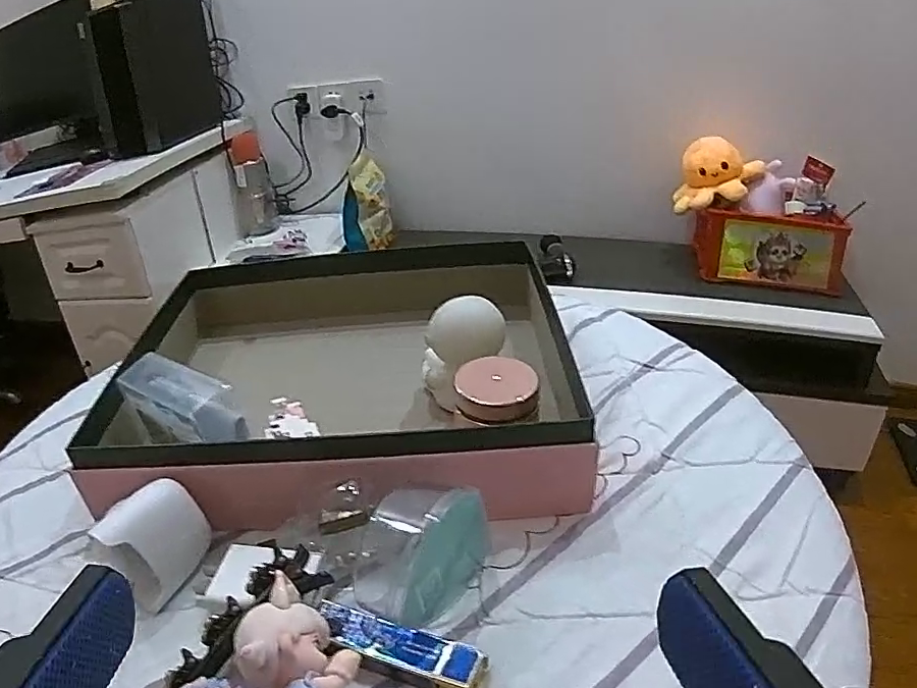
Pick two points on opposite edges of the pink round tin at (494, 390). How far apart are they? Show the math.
Actual span ≈ 4.3 cm
Endpoints: (454, 390), (538, 390)
Apparent span = 538 − 454 = 84 px
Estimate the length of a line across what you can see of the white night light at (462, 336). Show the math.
Actual span ≈ 6.6 cm
Endpoints: (425, 387), (490, 300)
Apparent span = √((490 − 425)² + (387 − 300)²) = 109 px
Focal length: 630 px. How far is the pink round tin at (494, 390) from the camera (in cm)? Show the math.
Depth = focal length × actual span ÷ apparent span = 630 × 4.3 ÷ 84 = 32.2 cm
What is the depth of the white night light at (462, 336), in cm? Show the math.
Depth = focal length × actual span ÷ apparent span = 630 × 6.6 ÷ 109 = 38.1 cm
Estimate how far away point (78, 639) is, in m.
0.09
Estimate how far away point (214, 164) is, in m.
1.39
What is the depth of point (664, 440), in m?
0.35
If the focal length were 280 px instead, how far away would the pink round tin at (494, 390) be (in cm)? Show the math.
Depth = focal length × actual span ÷ apparent span = 280 × 4.3 ÷ 84 = 14.3 cm
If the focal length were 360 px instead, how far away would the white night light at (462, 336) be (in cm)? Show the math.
Depth = focal length × actual span ÷ apparent span = 360 × 6.6 ÷ 109 = 21.8 cm
